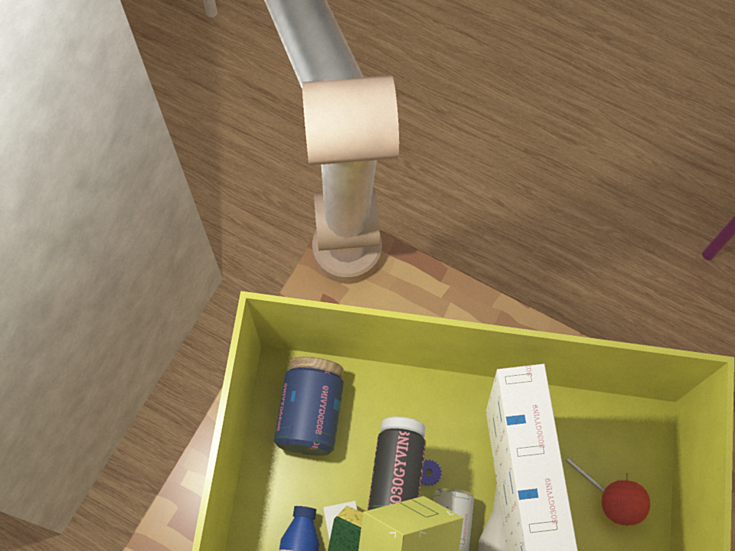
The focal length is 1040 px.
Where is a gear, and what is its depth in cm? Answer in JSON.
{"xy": [434, 474], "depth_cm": 140.2}
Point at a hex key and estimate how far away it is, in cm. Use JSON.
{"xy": [586, 474], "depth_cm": 140.7}
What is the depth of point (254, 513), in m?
1.391
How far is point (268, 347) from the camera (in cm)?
146.9
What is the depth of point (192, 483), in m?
1.407
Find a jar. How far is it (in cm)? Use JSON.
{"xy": [310, 406], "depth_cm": 135.8}
